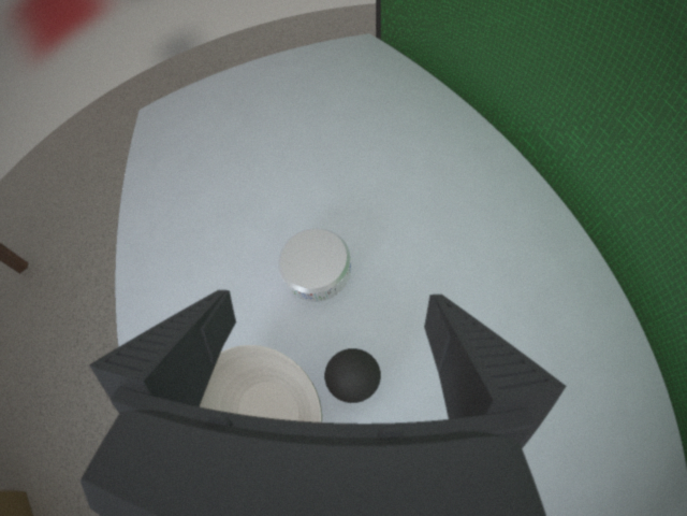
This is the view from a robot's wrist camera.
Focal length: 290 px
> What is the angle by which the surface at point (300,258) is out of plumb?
~90 deg
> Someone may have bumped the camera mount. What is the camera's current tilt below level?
~62 deg
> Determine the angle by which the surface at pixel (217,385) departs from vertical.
~30 deg
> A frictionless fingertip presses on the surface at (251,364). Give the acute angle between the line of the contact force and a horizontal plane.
~38 deg
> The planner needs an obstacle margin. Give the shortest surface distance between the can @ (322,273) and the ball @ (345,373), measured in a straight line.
~2.7 inches
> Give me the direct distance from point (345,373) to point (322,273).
~4.6 inches
